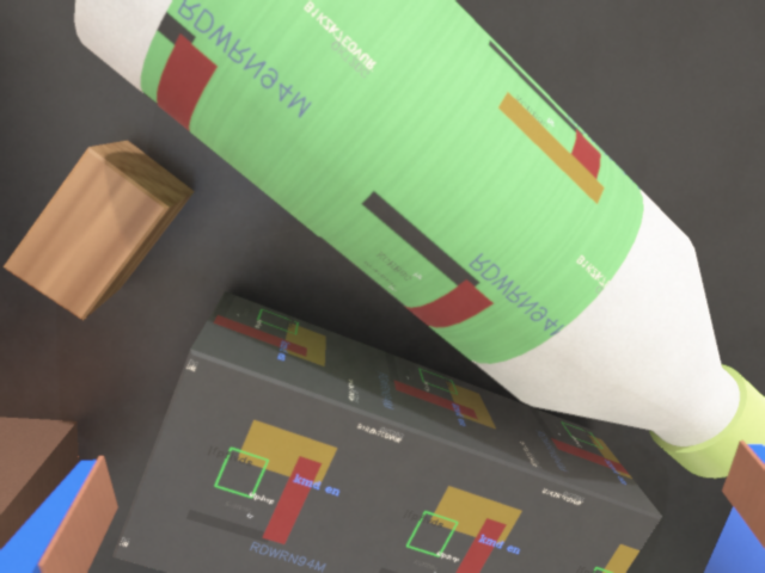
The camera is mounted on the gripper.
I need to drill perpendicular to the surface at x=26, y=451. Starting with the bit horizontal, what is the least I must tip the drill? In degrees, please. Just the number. 0
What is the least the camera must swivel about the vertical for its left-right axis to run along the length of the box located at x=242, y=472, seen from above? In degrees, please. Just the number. 24
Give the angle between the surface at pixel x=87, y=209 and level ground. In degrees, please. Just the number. 0
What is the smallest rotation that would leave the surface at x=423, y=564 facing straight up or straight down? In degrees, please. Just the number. 0
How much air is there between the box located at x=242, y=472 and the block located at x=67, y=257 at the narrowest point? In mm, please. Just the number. 24
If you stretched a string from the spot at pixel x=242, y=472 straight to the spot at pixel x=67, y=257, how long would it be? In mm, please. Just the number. 68
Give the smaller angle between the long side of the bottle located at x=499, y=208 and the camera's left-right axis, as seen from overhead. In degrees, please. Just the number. 41
